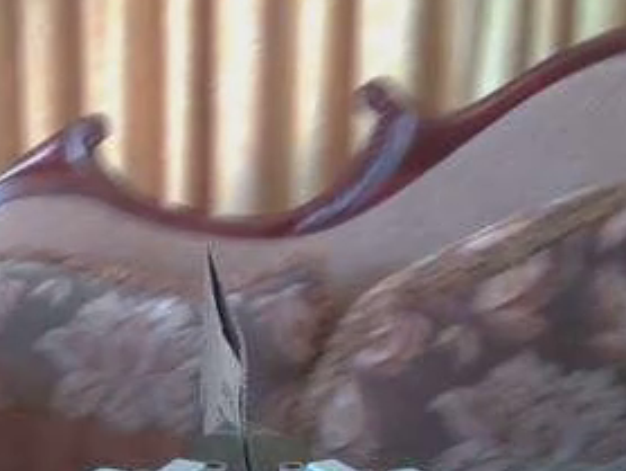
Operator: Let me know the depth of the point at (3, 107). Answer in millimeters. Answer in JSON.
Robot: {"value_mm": 2314}
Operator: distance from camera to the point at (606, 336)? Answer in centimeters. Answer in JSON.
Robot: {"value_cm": 128.6}
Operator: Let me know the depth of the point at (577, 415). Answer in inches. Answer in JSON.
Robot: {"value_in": 50.2}
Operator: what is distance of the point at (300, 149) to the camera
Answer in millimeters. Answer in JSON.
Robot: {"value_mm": 2186}
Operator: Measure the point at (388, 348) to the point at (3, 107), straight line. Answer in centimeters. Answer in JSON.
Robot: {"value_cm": 145.2}
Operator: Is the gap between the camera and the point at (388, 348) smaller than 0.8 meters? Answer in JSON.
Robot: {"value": false}
